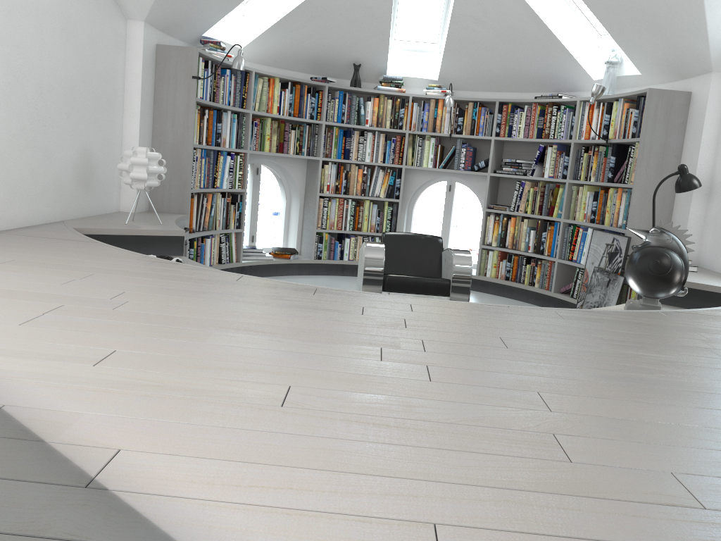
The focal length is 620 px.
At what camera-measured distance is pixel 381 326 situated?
2107 mm

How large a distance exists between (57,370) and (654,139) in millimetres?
4881

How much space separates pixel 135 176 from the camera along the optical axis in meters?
4.16

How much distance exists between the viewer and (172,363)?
1.55 metres

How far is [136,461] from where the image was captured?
1.05m

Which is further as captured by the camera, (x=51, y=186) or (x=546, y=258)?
(x=546, y=258)

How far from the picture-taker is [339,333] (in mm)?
1969

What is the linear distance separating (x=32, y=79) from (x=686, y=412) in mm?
3654

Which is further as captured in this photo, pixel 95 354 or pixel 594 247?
pixel 594 247

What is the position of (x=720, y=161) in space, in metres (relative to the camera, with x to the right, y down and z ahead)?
(2.72, -0.68, 4.71)

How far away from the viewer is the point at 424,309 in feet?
7.97

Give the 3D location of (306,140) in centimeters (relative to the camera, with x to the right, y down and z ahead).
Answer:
(-57, -118, 663)

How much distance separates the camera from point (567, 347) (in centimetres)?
206

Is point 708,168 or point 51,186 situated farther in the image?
point 708,168

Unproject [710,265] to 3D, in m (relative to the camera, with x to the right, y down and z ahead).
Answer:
(2.65, 0.10, 4.72)

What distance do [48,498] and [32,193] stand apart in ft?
10.6

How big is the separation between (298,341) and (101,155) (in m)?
3.35

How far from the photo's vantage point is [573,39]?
5.84 m

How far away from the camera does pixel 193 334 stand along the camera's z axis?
182cm

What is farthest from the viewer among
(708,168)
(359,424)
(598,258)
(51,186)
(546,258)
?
(546,258)

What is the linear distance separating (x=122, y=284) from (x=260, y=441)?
1.42m

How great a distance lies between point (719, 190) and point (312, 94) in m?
3.90

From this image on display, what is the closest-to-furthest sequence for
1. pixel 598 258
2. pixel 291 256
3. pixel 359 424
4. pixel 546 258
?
pixel 359 424
pixel 598 258
pixel 546 258
pixel 291 256
